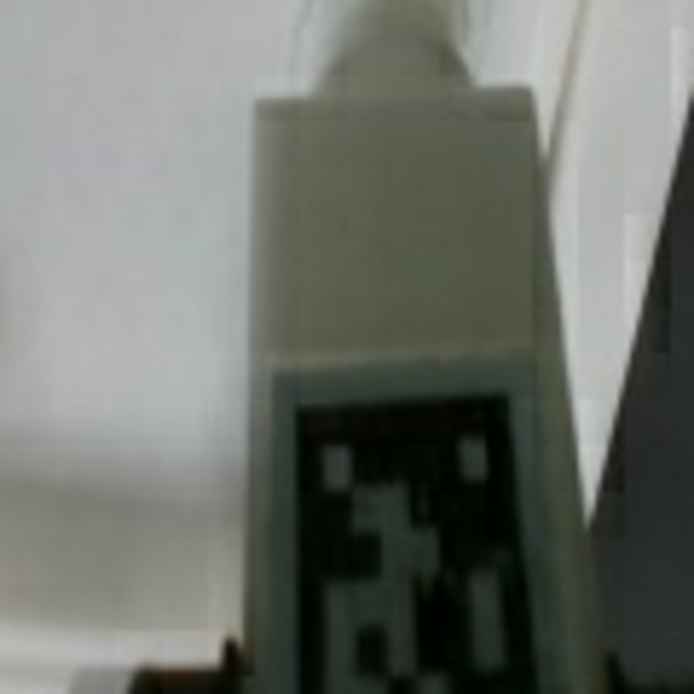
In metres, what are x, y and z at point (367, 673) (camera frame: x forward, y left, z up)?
(0.078, -0.002, -0.015)

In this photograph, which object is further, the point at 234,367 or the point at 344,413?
the point at 234,367

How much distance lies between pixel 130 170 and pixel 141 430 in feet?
0.129

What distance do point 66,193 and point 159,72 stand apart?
0.026m

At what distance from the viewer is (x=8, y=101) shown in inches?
7.11

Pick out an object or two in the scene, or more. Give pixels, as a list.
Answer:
- leg [407, 367]

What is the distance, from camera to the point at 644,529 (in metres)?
0.245

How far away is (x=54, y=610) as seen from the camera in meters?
0.203

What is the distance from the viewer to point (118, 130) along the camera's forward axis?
185mm

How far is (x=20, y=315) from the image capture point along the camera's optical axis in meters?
0.199

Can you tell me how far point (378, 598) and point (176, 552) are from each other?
0.141 meters

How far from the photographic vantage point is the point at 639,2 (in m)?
0.157

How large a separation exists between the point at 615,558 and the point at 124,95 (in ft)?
0.484

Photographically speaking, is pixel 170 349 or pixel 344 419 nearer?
pixel 344 419

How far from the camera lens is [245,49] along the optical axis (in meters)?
0.180

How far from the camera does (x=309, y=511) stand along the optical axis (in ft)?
0.267

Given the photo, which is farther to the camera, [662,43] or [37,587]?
[37,587]

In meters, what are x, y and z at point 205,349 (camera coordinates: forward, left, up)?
(0.205, 0.032, 0.000)
